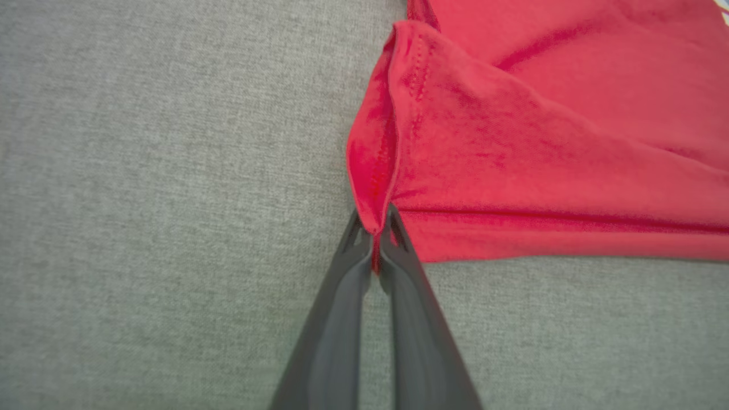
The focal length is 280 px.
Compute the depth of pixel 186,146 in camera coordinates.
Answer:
about 0.104 m
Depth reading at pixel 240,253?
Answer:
about 0.099 m
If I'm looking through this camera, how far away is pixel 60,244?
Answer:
about 0.091 m
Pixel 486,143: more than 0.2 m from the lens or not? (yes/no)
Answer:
no
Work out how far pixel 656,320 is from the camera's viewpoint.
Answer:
about 0.119 m
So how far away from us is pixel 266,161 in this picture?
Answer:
about 0.107 m
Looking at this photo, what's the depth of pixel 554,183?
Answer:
about 0.125 m
